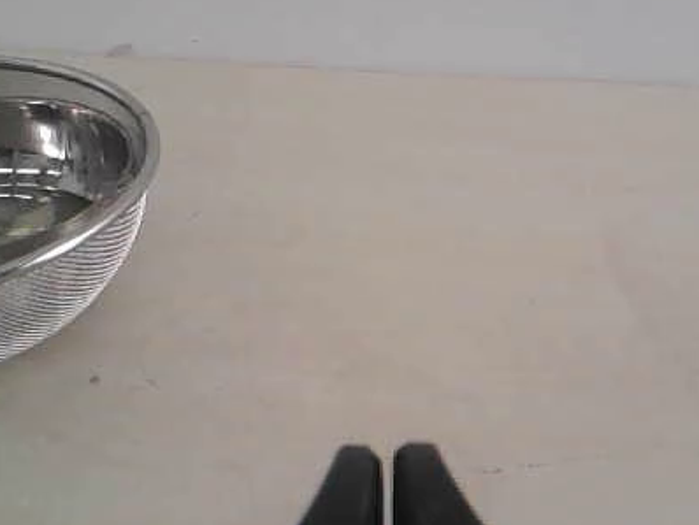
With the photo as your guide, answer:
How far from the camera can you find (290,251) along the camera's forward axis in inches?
18.42

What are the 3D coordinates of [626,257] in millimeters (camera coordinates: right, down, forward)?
(152, -3, 468)

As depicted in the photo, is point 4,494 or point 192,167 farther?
point 192,167

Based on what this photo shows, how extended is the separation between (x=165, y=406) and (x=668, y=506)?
20.8 centimetres

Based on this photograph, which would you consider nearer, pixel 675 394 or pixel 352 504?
pixel 352 504

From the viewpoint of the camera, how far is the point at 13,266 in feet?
1.055

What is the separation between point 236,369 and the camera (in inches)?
15.39

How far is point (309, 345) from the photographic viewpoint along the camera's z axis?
0.406 meters

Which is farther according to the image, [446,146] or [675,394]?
[446,146]

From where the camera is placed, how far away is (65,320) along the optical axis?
14.58 inches

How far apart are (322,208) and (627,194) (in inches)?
7.36

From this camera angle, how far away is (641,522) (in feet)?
1.057

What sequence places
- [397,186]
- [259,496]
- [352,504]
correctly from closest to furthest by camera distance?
[352,504] → [259,496] → [397,186]

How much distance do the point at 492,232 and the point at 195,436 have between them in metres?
0.212

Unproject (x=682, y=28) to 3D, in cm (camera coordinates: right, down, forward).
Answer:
(24.4, -17.1, 62.9)

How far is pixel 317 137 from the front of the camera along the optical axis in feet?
1.903

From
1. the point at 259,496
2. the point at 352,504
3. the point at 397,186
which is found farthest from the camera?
the point at 397,186

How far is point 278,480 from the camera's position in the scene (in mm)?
339

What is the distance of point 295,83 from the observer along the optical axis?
65.1cm

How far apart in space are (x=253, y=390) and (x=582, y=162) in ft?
0.942

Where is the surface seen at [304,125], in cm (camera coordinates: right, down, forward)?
(-3.0, -9.3, 59.4)

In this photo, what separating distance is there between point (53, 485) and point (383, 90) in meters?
0.399

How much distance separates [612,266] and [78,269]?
0.891 feet
